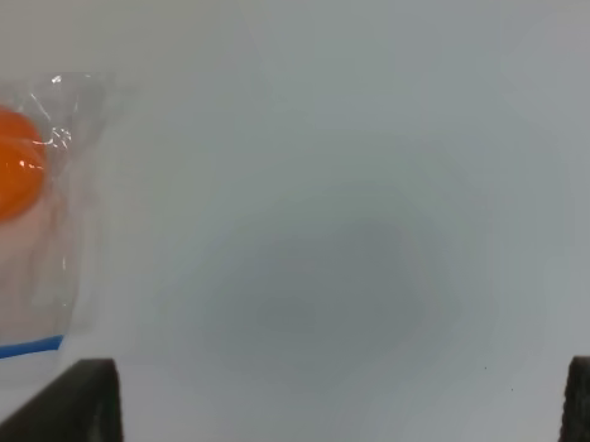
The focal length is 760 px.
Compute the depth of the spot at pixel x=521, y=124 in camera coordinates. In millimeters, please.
498mm
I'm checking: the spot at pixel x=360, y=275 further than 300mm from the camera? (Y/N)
Y
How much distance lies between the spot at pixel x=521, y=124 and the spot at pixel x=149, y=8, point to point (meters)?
0.319m
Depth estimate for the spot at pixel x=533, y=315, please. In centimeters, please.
41.1cm
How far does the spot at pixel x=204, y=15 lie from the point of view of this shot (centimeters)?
61.5cm
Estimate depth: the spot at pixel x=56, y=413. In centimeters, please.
9.9cm
